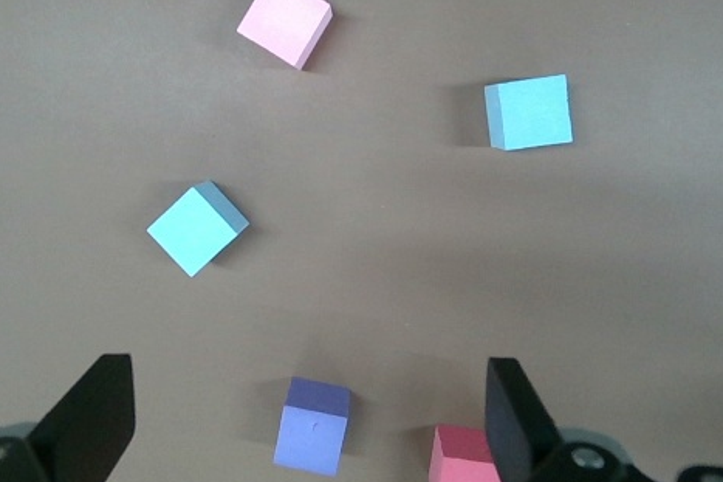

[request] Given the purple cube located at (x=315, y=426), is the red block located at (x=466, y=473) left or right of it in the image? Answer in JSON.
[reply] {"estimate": "right"}
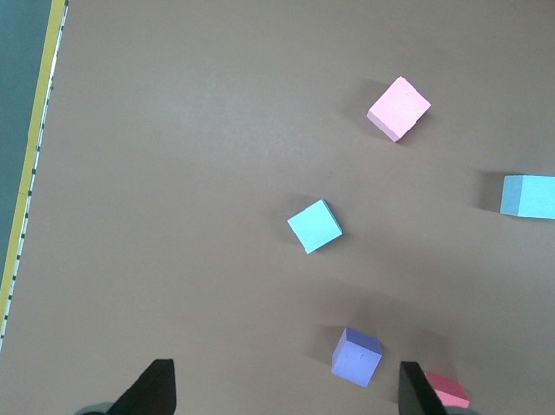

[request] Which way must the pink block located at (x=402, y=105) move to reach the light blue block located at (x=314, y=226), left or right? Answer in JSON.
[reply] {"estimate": "left"}
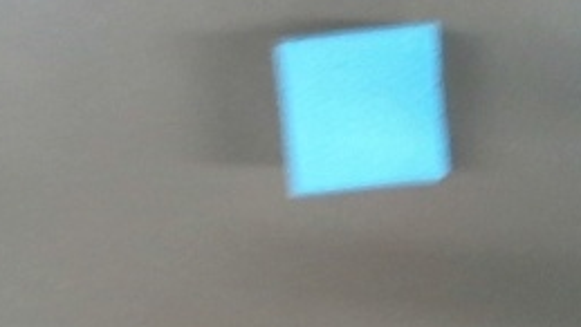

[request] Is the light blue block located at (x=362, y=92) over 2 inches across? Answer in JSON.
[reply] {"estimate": true}
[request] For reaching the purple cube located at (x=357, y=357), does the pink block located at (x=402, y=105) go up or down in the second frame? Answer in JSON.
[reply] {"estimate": "down"}
